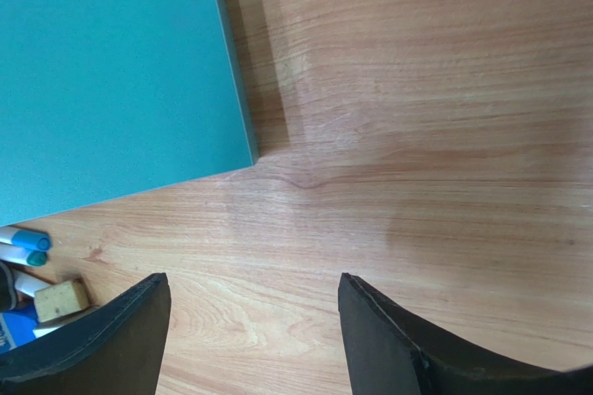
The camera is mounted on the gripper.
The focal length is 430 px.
* **the folder at (x=35, y=97) left-right relation to gripper:** left
* **axial distance tip to the folder at (x=35, y=97):** 2.1 in
